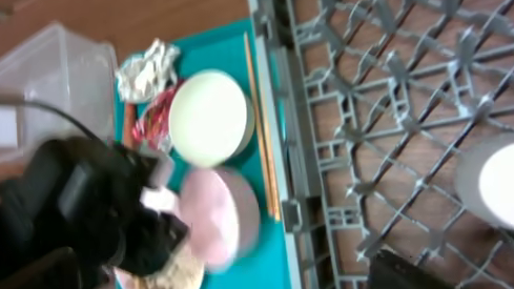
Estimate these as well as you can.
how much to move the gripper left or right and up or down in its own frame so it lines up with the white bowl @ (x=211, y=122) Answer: Left 1.5 centimeters; down 8.3 centimeters
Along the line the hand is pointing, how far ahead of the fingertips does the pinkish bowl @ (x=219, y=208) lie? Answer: 26.2 centimeters
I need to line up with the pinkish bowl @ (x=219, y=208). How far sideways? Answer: Left 0.5 centimeters
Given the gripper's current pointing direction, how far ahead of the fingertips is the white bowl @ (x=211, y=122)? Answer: 32.6 centimeters
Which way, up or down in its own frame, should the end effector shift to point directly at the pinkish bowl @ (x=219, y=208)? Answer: Down
